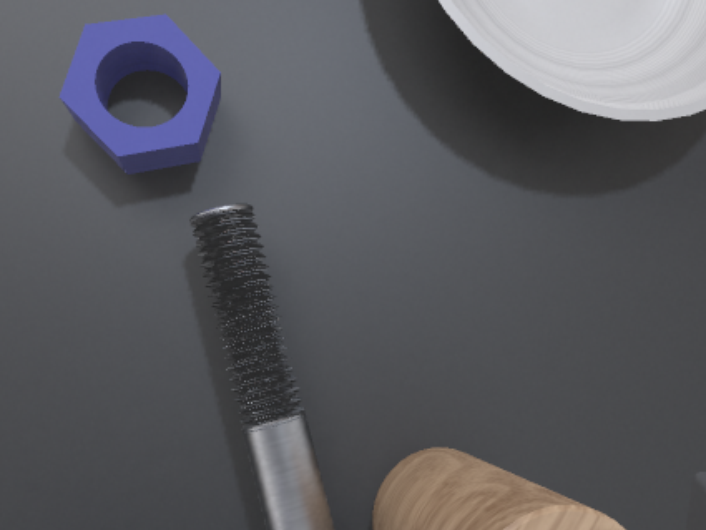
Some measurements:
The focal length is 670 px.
Q1. Is point x=432, y=512 nearer the camera than the nut seen at x=135, y=53 is? (yes/no)
A1. yes

Q2. From where this photo was taken, how far away is the bolt seen at x=281, y=452? Use cm.
A2. approx. 15.4cm

Q3. Estimate the extra distance from the camera to point x=627, y=387 compared with point x=34, y=484. Use cm.
A3. approx. 3.2cm

Q4. From the camera, how far is point x=680, y=161? Use cm.
A4. approx. 20.9cm

Q5. Between point x=245, y=85 and point x=276, y=426, which is further from where the shot was taken?
A5. point x=245, y=85

Q6. What distance is there between the nut seen at x=135, y=53 and point x=276, y=426? Use cm.
A6. approx. 9.8cm

Q7. How far is point x=622, y=314 from where the picture was taken? Use cm.
A7. approx. 19.9cm

